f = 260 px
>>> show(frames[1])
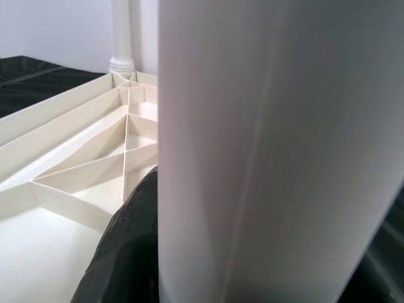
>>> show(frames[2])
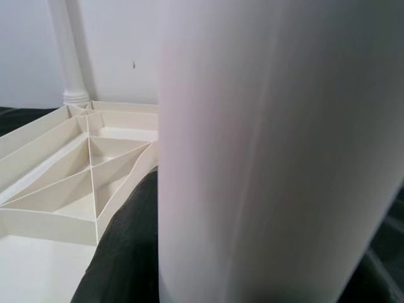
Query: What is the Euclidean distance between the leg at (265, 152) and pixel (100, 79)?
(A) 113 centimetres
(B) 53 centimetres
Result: B
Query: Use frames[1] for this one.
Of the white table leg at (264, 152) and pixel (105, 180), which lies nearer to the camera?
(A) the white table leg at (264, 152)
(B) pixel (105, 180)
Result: A
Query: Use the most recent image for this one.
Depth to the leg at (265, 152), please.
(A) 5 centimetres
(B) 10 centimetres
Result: A
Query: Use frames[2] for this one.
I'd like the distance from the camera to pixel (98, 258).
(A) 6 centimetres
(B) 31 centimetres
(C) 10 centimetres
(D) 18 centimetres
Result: A
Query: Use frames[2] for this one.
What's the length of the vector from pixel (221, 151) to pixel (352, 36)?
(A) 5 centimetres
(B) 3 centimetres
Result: B
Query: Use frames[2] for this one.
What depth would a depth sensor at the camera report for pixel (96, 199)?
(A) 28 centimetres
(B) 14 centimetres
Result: A
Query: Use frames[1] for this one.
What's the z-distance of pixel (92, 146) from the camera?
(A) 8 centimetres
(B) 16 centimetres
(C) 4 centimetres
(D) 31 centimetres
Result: D
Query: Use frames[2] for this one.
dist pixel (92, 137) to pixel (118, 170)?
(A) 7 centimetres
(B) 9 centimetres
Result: B
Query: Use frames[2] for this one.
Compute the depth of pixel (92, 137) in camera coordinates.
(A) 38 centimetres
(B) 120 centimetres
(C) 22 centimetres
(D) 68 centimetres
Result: A
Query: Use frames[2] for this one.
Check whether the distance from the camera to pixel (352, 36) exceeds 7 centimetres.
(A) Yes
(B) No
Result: B
